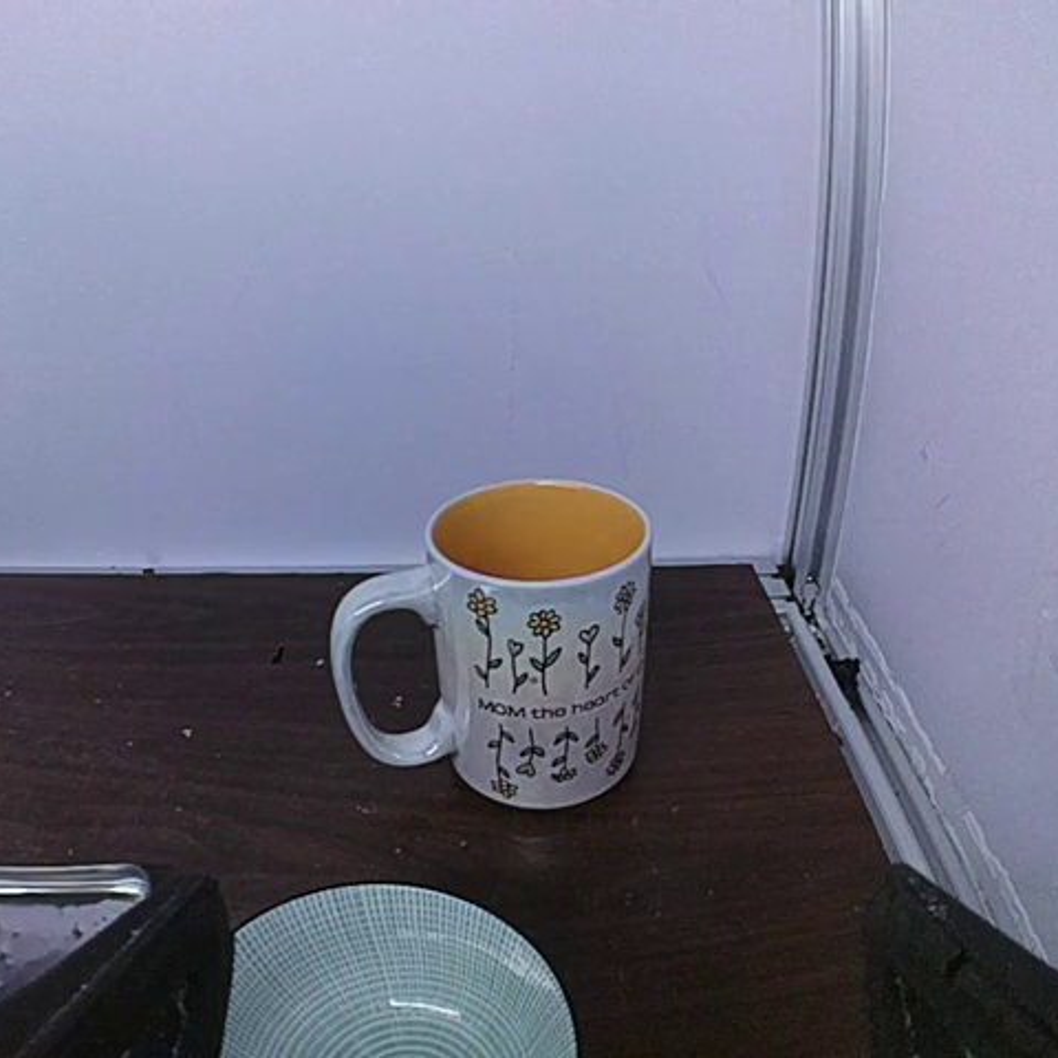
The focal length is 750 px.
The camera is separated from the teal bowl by 0.20 metres.
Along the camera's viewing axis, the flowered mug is 0.25 metres out.
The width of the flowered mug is 0.12 metres.
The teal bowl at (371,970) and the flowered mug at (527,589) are 0.14 metres apart.
